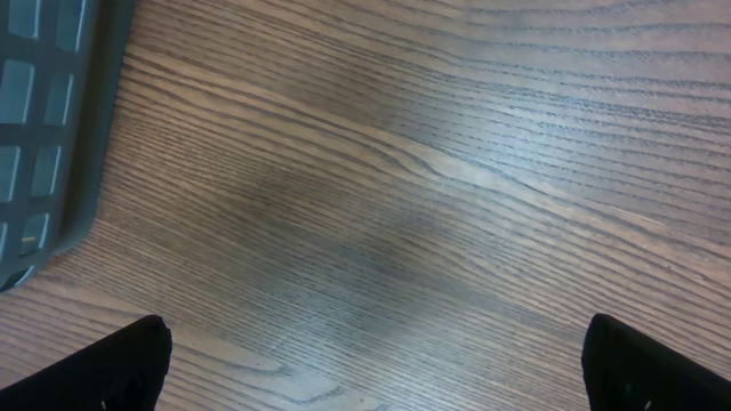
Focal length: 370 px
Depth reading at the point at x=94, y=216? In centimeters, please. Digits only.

24.2

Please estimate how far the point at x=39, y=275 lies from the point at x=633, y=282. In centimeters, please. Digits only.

38.3

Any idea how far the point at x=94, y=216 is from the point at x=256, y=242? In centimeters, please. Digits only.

11.2

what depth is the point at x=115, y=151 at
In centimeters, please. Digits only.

23.5

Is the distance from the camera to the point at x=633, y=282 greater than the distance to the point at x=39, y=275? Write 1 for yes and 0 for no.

0

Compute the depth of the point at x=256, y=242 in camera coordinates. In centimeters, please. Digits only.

23.3

